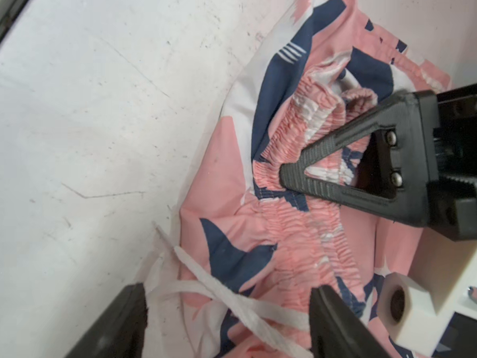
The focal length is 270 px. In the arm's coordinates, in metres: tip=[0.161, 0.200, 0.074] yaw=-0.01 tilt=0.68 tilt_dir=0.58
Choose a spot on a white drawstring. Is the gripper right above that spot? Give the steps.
White drawstring: pixel (223, 295)
Where the gripper would land: (171, 233)
Gap right in the picture ≈ 0.014 m
Gap up in the picture ≈ -0.020 m
Picture right, in the arm's axes = (cos(yaw), sin(yaw)) = (cos(-0.01), sin(-0.01)) = (1.000, -0.010)
Picture up, in the arm's axes = (-sin(yaw), cos(yaw)) = (0.010, 1.000)
Move = gap right × picture right + gap up × picture up = 0.014 × (1.000, -0.010) + (-0.020) × (0.010, 1.000) = (0.014, -0.020) m
New position = tip + move = (0.161, 0.200) + (0.014, -0.020) = (0.175, 0.180) m
Length of the move = √(0.014² + (-0.020)²) = 0.024 m
Lined up (within 0.02 m)? 0.024 ≥ 0.02, so no
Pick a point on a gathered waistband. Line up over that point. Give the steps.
Gathered waistband: pixel (298, 241)
Where the gripper would land: (171, 233)
Gap right in the picture ≈ 0.061 m
Gap up in the picture ≈ -0.004 m
Picture right, in the arm's axes = (cos(yaw), sin(yaw)) = (cos(-0.01), sin(-0.01)) = (1.000, -0.010)
Picture up, in the arm's axes = (-sin(yaw), cos(yaw)) = (0.010, 1.000)
Move = gap right × picture right + gap up × picture up = 0.061 × (1.000, -0.010) + (-0.004) × (0.010, 1.000) = (0.061, -0.005) m
New position = tip + move = (0.161, 0.200) + (0.061, -0.005) = (0.222, 0.195) m
Length of the move = √(0.061² + (-0.005)²) = 0.061 m
Lined up before the move (within 0.02 m)? 0.061 ≥ 0.02, so no
